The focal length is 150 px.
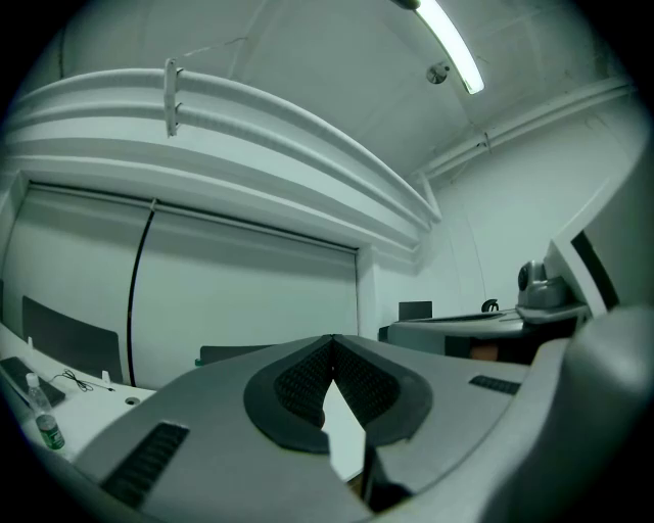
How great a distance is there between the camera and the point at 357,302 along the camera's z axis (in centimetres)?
146.0

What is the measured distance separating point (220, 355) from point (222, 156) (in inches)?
42.80

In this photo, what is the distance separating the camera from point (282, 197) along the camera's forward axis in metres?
1.052

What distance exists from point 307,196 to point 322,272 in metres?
0.633

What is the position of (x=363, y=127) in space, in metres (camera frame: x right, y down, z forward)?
(0.436, -1.647, 1.539)

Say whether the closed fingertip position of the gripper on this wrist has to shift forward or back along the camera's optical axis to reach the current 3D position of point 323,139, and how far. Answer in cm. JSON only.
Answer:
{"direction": "forward", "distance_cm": 57.3}

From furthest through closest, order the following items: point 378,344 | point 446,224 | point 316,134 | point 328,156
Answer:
point 446,224, point 328,156, point 316,134, point 378,344

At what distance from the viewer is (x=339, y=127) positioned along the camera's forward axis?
1.559 meters

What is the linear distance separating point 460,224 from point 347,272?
64.33 inches

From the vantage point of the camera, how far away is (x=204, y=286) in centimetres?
79.3

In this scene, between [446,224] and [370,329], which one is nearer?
[370,329]

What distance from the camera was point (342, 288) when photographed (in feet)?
4.600

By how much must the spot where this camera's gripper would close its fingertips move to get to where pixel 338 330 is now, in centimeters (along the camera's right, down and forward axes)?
(8.5, 56.0, 115.5)

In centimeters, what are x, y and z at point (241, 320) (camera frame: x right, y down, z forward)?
(-54.9, 38.5, 87.1)

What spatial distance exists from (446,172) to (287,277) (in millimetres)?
2599

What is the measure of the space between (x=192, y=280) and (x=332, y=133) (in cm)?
114.6

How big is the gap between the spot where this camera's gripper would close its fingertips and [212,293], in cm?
101.6

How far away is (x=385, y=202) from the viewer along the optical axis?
1.183 metres

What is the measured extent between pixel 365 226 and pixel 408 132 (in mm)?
1446

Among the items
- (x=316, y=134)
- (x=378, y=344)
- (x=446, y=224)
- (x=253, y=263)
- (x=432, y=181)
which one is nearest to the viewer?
(x=378, y=344)

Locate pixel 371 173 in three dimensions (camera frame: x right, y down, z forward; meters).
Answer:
(0.544, -1.089, 1.749)

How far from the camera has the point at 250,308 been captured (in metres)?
0.923

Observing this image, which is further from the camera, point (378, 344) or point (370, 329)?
point (370, 329)

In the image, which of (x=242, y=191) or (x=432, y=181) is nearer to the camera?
(x=242, y=191)

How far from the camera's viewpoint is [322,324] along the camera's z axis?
3.912ft

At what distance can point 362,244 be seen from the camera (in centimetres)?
150.8

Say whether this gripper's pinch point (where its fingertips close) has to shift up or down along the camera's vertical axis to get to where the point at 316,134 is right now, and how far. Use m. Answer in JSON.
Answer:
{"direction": "up", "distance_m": 0.690}
